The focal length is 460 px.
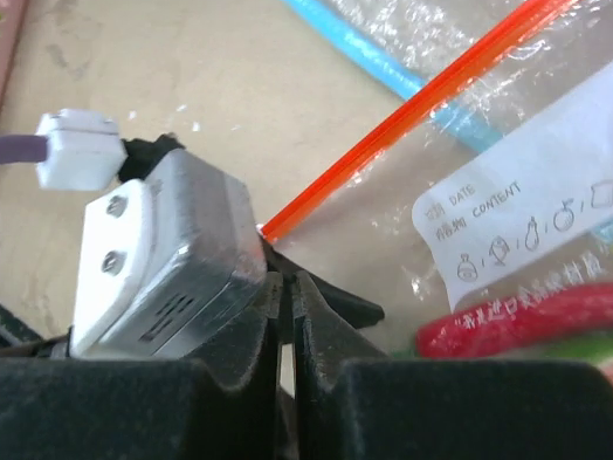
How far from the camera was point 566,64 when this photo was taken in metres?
0.223

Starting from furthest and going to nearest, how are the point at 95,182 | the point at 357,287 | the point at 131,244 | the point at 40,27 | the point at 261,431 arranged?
the point at 40,27
the point at 357,287
the point at 95,182
the point at 131,244
the point at 261,431

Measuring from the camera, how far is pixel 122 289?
0.334 feet

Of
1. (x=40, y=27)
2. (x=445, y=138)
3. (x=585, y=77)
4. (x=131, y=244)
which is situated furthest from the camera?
(x=40, y=27)

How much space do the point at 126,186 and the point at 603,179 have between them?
0.686ft

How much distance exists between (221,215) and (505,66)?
19.1 cm

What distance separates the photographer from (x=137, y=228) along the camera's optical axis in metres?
0.104

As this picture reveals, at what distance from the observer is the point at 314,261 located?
0.954 ft

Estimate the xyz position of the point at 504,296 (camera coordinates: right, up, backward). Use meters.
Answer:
(0.100, -0.034, -0.234)

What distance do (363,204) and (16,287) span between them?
377mm

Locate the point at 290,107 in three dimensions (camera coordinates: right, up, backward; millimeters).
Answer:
(-11, 80, -300)

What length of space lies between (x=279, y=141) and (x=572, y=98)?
0.167 metres

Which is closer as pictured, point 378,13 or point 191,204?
point 191,204

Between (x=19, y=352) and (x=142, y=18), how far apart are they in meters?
0.293

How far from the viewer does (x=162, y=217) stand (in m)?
0.104

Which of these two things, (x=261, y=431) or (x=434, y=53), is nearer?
(x=261, y=431)

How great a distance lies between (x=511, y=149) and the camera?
0.236 meters

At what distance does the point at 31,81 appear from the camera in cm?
44.1

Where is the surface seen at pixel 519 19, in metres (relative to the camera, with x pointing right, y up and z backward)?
(0.101, 0.099, -0.219)

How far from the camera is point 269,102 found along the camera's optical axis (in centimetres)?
30.8

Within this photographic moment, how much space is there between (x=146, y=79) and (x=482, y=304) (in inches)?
11.75

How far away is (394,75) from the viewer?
0.266 meters

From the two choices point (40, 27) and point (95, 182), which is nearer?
point (95, 182)
